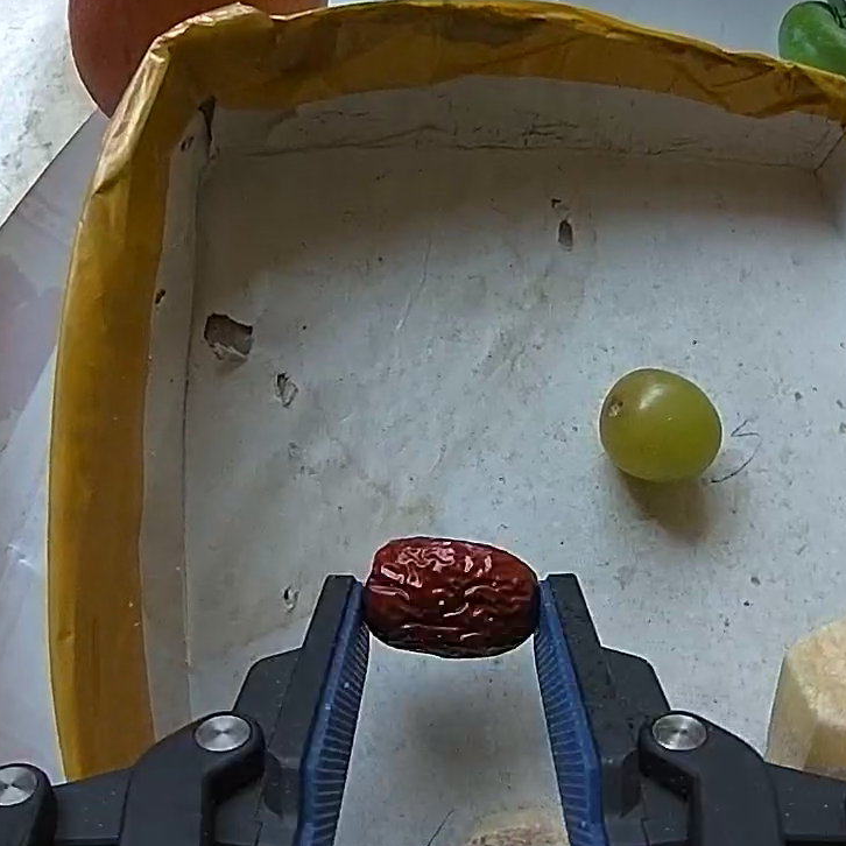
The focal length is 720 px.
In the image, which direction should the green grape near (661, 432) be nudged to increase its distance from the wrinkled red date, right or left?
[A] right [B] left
A
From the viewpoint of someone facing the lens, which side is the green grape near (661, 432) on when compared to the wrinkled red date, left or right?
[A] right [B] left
B
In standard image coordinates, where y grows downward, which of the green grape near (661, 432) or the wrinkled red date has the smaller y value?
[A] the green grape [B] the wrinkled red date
A
